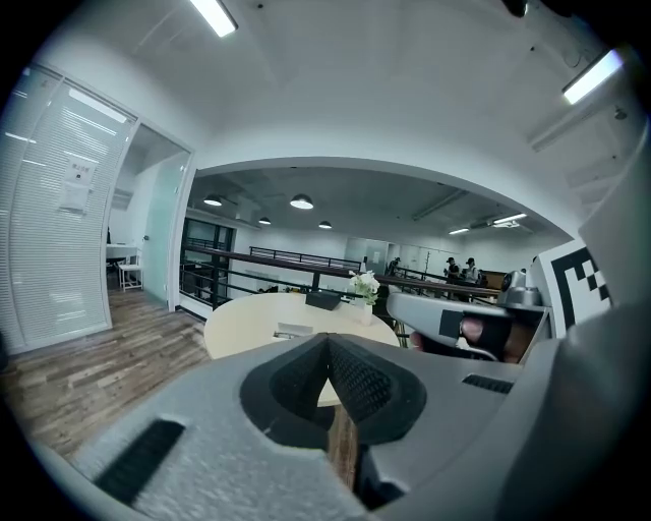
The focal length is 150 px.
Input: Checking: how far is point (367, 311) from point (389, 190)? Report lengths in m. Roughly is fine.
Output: 4.8 metres
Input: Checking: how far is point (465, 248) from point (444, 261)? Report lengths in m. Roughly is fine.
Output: 1.5 metres
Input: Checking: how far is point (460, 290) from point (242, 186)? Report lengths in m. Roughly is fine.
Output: 6.3 metres
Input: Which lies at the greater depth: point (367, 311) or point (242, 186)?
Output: point (242, 186)
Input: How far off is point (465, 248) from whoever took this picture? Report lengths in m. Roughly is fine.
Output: 6.2 metres
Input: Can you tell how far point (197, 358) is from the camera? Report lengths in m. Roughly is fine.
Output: 1.1 metres
